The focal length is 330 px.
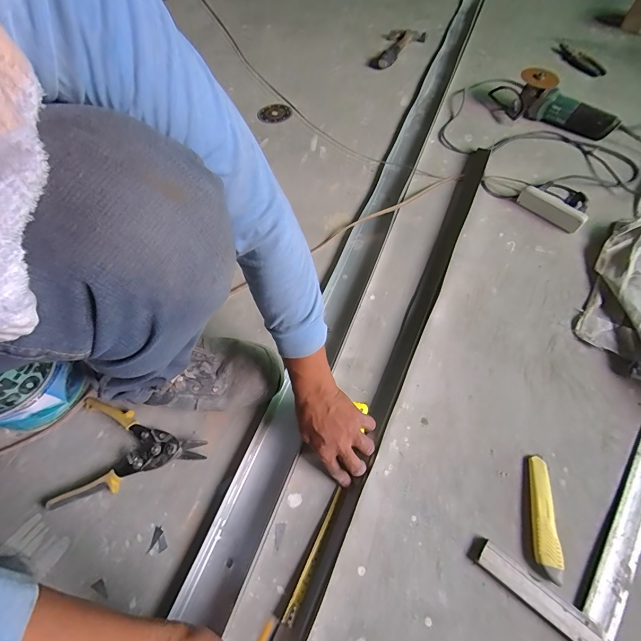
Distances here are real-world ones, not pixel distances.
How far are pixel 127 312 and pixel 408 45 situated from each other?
1432mm

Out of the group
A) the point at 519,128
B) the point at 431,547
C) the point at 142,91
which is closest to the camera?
the point at 142,91

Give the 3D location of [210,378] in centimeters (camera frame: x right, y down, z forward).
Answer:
(-17.3, 9.1, 52.8)

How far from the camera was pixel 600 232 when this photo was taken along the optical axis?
746 mm

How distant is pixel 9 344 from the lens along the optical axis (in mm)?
197

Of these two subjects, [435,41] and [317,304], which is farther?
[435,41]

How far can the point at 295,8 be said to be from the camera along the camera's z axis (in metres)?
1.485

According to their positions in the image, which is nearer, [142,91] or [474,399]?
[142,91]

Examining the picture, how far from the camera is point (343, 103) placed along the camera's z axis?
1071 millimetres

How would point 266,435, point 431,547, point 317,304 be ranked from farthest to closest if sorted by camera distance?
point 266,435, point 431,547, point 317,304

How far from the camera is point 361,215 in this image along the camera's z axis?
784 millimetres

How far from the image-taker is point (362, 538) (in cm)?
47.2

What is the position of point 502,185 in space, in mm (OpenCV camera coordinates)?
(448, -332, 820)

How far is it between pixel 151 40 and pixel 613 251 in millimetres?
876

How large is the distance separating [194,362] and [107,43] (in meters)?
0.417

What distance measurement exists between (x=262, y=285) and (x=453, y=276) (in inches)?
18.27

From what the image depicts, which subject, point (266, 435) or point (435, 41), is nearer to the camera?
point (266, 435)

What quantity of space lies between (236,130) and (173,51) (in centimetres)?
6.9

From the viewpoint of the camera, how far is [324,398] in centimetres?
47.5

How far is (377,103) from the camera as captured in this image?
1024 mm

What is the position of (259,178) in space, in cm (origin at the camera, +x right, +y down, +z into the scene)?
(-5.6, -13.1, 30.7)

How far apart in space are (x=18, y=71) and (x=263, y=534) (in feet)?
1.769

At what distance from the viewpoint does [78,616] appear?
0.282 metres
